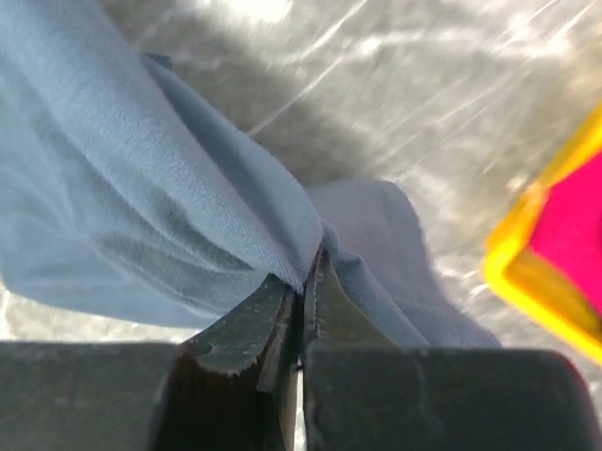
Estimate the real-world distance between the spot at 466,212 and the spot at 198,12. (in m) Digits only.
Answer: 0.258
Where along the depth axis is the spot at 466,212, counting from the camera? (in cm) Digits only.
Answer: 37.5
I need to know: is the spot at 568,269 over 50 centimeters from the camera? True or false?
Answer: false
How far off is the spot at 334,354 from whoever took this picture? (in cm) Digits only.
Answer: 3.4
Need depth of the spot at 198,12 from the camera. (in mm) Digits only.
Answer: 348
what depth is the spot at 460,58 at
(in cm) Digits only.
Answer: 34.1
